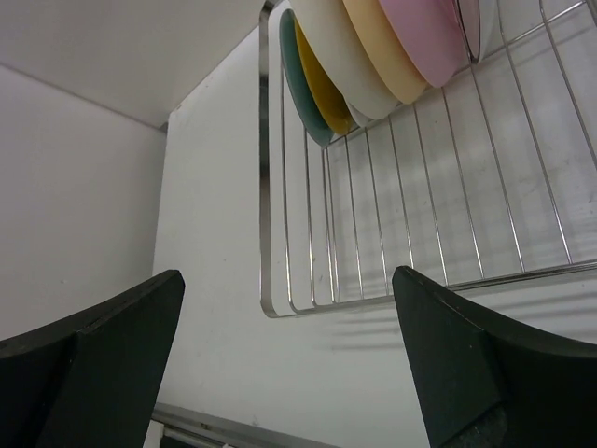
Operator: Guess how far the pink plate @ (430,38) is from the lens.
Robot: ~25.5 centimetres
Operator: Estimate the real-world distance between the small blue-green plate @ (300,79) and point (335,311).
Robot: ~24.6 centimetres
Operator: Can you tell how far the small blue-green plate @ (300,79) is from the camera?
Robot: ~36.1 centimetres
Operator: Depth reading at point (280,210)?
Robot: ~53.2 centimetres
